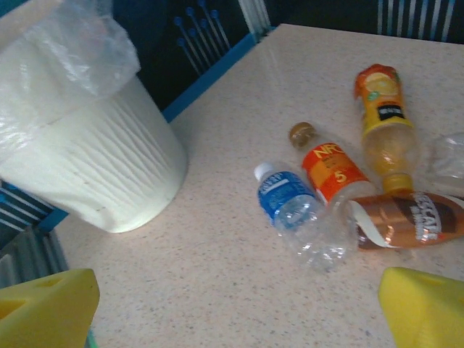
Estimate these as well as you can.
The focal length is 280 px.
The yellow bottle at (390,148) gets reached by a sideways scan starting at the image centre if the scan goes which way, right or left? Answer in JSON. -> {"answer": "right"}
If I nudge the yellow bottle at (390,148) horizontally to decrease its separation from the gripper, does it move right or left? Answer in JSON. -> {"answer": "left"}
